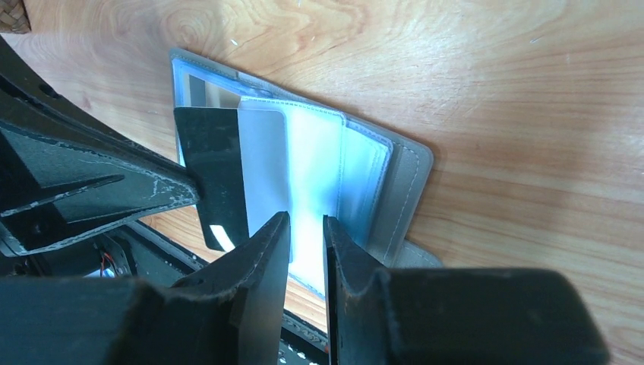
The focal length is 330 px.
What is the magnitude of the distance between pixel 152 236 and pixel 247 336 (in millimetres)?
317

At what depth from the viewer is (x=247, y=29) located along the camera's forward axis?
0.149 m

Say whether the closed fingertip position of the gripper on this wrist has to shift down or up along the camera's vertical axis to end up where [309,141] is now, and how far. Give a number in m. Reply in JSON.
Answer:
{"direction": "up", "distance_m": 0.035}

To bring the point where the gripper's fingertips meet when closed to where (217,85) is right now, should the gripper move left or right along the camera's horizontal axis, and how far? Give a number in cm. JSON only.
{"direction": "left", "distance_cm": 4.4}

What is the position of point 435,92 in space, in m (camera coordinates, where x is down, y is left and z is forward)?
(-0.029, -0.038, 0.107)

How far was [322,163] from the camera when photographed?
14.1cm

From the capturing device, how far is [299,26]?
0.429ft

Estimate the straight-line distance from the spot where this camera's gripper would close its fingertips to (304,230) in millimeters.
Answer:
14

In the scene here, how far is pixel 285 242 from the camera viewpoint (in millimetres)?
142

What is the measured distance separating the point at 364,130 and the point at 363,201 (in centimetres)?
2.9

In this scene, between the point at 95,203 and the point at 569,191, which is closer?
the point at 569,191

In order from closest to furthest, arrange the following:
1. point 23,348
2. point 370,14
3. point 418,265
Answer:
point 23,348
point 370,14
point 418,265

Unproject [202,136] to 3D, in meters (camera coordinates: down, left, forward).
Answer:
(-0.021, 0.056, 0.156)

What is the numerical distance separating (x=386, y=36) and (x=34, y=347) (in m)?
0.115

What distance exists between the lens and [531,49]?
87mm

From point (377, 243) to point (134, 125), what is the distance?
8.83 inches

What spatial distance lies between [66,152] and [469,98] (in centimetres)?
16.2

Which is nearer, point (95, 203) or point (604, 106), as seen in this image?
point (604, 106)

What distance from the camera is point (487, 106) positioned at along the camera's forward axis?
3.87 inches

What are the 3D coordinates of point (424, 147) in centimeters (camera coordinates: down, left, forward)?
(-1.2, -3.7, 11.4)

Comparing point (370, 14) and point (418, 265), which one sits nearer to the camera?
point (370, 14)

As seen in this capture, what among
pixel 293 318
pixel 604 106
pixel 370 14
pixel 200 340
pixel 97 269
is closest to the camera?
pixel 200 340

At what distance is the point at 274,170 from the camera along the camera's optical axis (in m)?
0.155

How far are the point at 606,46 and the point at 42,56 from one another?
468mm

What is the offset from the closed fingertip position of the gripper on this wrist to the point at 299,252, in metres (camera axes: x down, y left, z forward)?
(0.019, 0.004, 0.020)

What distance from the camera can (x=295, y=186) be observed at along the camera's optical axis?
15.5cm

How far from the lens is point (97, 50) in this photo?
0.256 meters
